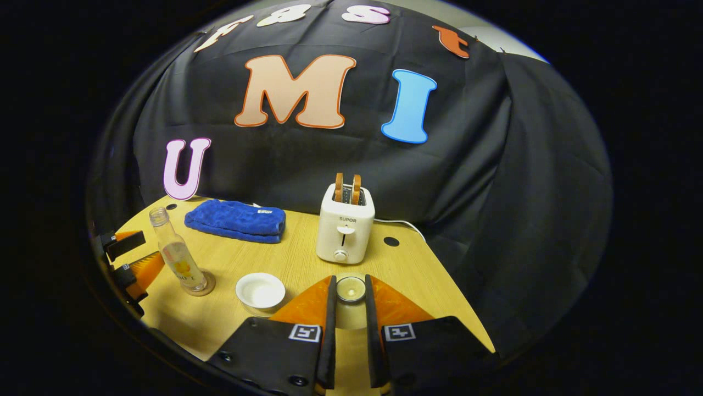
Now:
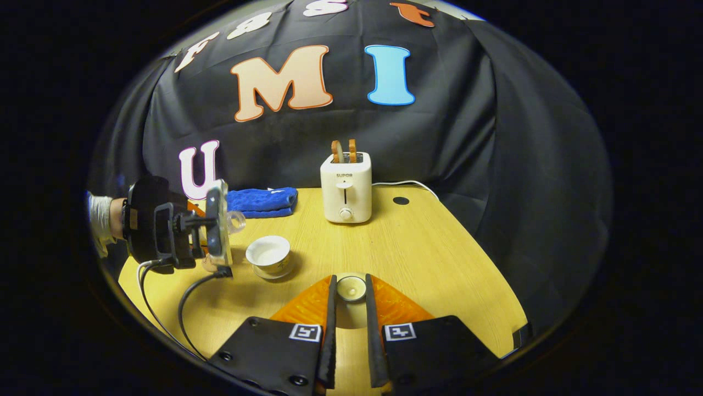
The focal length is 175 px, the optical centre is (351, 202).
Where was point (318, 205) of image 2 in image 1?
[308, 236]
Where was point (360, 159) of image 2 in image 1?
[362, 199]
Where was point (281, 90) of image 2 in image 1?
[292, 100]
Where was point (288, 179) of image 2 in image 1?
[276, 199]
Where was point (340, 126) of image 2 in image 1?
[344, 154]
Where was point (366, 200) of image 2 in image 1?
[363, 244]
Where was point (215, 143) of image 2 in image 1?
[207, 142]
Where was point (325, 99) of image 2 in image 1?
[337, 121]
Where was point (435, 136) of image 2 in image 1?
[437, 180]
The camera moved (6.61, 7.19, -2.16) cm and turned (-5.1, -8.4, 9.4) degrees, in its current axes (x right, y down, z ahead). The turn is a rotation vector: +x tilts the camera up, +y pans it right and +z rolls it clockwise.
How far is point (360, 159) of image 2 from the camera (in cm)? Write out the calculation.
Match in image 1: (362, 199)
Lens distortion: too large to triangulate
Depth by eye: about 49.8 cm
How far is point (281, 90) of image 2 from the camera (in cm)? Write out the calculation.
Match in image 1: (292, 100)
Lens distortion: too large to triangulate
Depth by eye: about 47.2 cm
